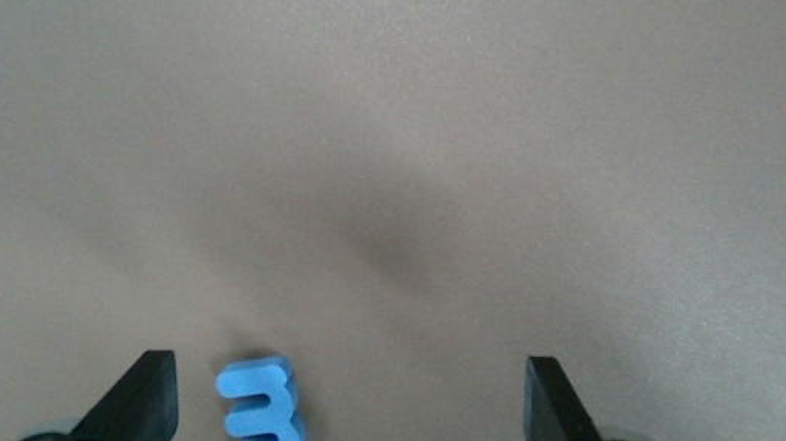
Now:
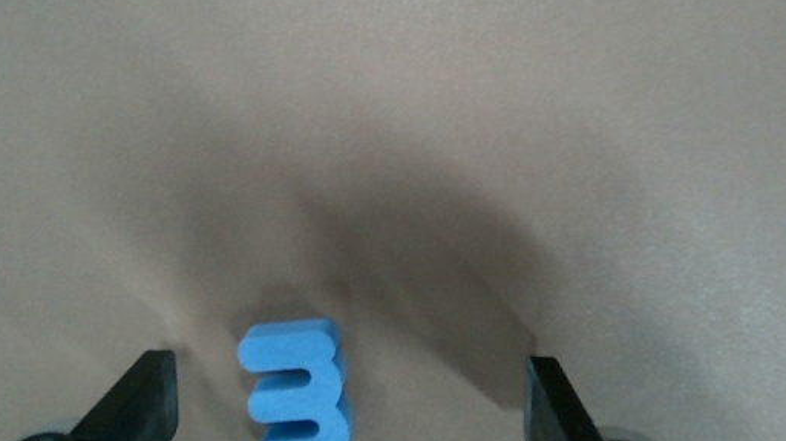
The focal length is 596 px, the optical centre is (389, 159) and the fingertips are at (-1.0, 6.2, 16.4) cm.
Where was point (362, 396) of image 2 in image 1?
[311, 413]
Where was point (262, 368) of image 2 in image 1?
[235, 395]
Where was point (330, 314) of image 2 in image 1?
[282, 351]
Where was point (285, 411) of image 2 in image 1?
[252, 427]
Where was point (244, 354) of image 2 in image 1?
[221, 385]
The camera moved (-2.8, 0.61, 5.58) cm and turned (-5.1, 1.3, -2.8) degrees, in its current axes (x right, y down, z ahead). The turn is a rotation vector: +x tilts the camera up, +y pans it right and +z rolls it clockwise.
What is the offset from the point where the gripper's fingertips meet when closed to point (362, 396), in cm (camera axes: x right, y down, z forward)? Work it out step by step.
Same point in image 1: (311, 413)
Lens distortion: small
Without the rotation = (311, 413) rotated by (5.1, -1.3, 2.8) degrees = (289, 349)
Shift in x = 289 - 362 = -73 px
Pixels from centre = 289 - 389 = -100 px
Depth = (focal length * move right - pixels from centre * move ahead) / shift = (596 * (-2.8) - (-100) * 5.58) / (-73) = (-1668.8 - (-558)) / (-73) = -1110.8 / (-73) = 15.2 cm
Right of the camera = (x - centre x) * depth / focal length = (362 - 389) * 15.2 / 596 = -0.7 cm
Down from the camera = (y - centre y) * depth / focal length = (396 - 159) * 15.2 / 596 = 6.0 cm
From the fingertips = (right, down, depth) - fingertips = (-0.7, 6.0, 15.2) - (-1.0, 6.2, 16.4) = (0.3, -0.2, -1.2) cm
Between the fingers? yes
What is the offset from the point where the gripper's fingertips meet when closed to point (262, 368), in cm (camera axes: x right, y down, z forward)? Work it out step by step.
Same point in image 1: (235, 395)
Lens distortion: small
Without the rotation = (235, 395) rotated by (5.1, -1.3, 2.8) degrees = (215, 329)
Shift in x = 215 - 262 = -47 px
Pixels from centre = 215 - 389 = -174 px
Depth = (focal length * move right - pixels from centre * move ahead) / shift = (596 * (-2.8) - (-174) * 5.58) / (-47) = (-1668.8 - (-970.92)) / (-47) = -697.88 / (-47) = 14.8 cm
Right of the camera = (x - centre x) * depth / focal length = (262 - 389) * 14.8 / 596 = -3.2 cm
Down from the camera = (y - centre y) * depth / focal length = (368 - 159) * 14.8 / 596 = 5.2 cm
From the fingertips = (right, down, depth) - fingertips = (-3.2, 5.2, 14.8) - (-1.0, 6.2, 16.4) = (-2.2, -1.0, -1.6) cm
Between the fingers? maybe
